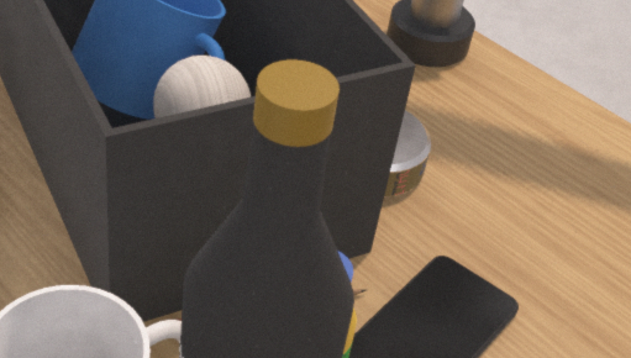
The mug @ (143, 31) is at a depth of 66.6 centimetres.
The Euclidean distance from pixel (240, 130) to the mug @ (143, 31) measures 15.7 centimetres.
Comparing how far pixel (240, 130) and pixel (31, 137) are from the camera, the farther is pixel (31, 137).
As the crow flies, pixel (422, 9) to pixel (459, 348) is 34.9 centimetres.
